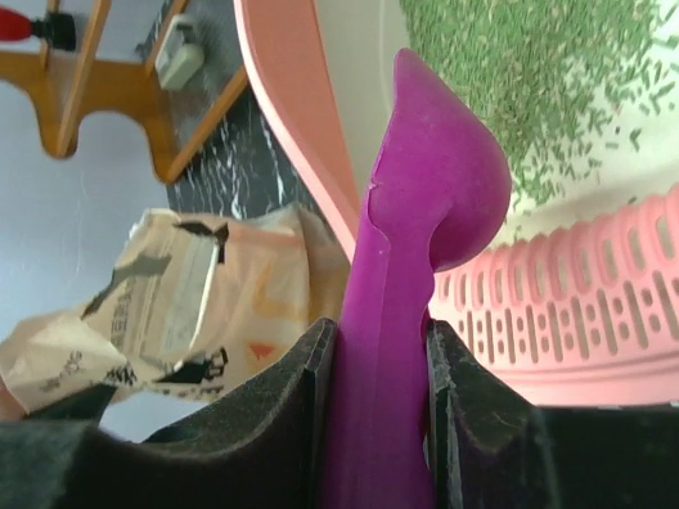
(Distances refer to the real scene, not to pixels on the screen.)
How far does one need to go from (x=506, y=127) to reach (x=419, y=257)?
0.737 feet

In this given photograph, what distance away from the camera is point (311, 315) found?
1.325 feet

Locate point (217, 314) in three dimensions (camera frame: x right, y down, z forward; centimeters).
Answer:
(-7.2, 3.6, 34.9)

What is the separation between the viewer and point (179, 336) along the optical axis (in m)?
0.352

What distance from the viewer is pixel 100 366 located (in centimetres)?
37.7

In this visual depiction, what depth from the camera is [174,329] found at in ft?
1.153

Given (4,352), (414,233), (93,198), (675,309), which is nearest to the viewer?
(414,233)

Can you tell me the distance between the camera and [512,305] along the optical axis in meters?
0.248

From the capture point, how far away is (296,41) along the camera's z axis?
34.5 centimetres

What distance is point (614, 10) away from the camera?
0.893 feet

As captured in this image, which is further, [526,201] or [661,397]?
[526,201]

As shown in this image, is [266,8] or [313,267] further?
[313,267]

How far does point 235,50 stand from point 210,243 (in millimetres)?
378

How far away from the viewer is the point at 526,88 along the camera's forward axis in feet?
1.064

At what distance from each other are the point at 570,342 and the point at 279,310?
21.9 centimetres

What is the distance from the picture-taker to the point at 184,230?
348 millimetres

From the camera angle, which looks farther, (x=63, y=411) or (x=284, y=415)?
(x=63, y=411)

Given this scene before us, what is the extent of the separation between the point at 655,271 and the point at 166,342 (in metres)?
0.277

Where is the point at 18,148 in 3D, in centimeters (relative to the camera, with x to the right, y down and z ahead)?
(-47.9, -16.0, 90.6)

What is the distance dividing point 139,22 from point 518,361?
2.700ft

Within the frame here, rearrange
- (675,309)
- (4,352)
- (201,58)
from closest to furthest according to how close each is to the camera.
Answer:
(675,309) → (4,352) → (201,58)

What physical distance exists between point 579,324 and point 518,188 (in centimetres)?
14.0

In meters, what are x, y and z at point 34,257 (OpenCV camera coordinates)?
(-0.447, 0.005, 0.883)
